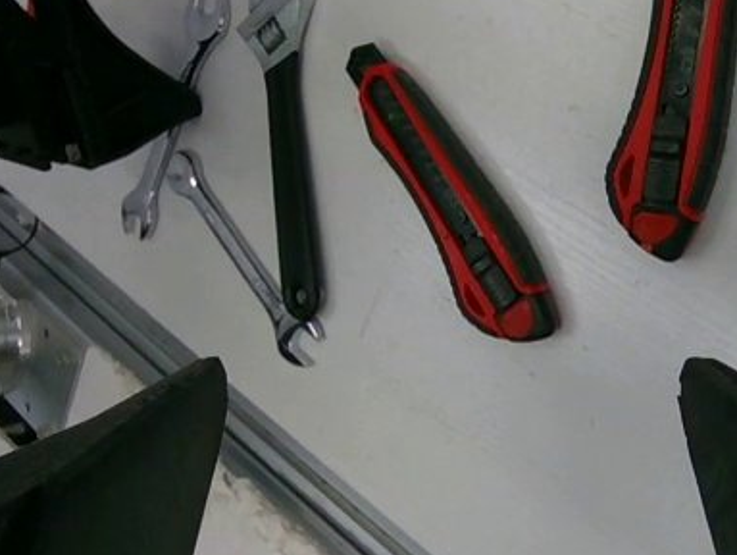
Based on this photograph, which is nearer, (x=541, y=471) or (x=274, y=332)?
(x=541, y=471)

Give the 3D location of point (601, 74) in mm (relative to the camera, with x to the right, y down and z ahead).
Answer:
(94, -82, 295)

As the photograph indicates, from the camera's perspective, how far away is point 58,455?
102mm

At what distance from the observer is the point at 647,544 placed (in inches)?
11.78

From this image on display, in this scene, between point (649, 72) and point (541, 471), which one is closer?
point (649, 72)

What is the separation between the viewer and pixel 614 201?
0.919 feet

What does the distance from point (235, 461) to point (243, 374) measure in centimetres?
5.1

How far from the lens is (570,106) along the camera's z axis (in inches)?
11.97

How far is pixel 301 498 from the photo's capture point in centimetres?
41.8

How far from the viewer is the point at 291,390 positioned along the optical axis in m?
0.415

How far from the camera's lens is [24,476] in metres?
0.094

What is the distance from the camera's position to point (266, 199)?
41.5cm

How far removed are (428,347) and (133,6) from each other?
28.2cm

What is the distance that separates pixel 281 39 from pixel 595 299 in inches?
8.13

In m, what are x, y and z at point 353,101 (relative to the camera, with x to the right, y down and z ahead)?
(-0.007, -0.086, 0.373)

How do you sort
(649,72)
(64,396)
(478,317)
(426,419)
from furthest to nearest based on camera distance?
(64,396)
(426,419)
(478,317)
(649,72)

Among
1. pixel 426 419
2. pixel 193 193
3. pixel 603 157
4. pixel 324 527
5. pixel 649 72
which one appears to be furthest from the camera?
pixel 193 193

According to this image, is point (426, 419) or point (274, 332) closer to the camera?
point (426, 419)

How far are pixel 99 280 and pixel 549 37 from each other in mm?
338

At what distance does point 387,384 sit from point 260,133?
0.151m

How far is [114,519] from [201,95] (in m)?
0.364

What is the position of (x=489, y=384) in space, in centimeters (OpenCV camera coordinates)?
(5.5, 4.8, 33.9)

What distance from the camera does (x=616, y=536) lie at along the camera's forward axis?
1.009 ft
